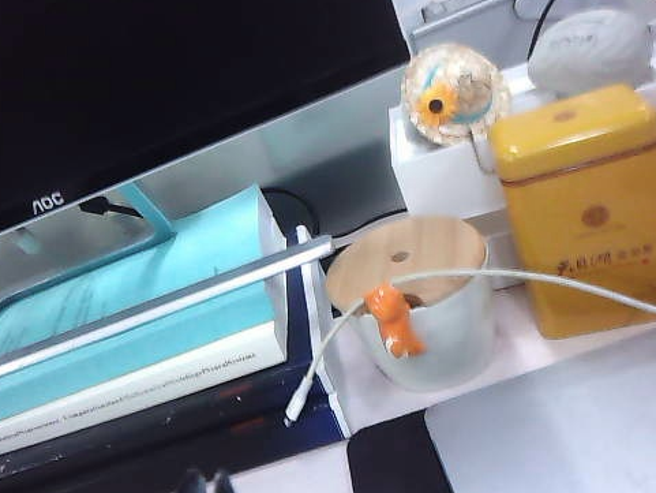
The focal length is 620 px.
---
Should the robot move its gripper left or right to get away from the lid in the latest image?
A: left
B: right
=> A
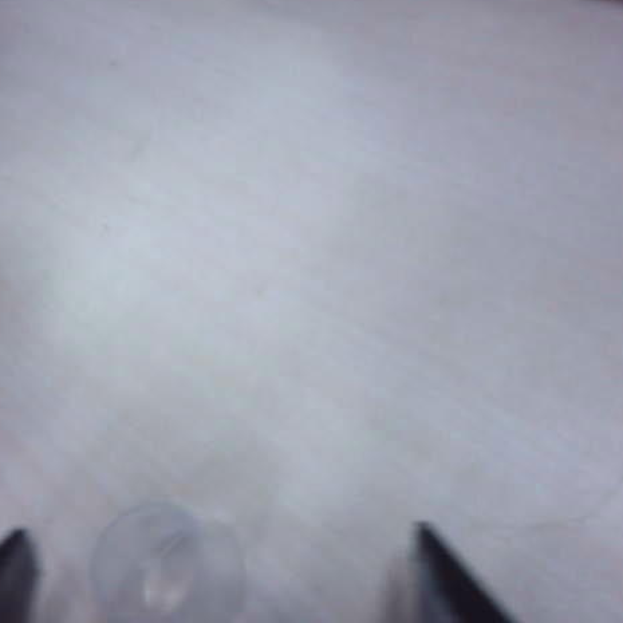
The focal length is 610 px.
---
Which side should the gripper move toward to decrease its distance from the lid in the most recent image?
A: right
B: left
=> B
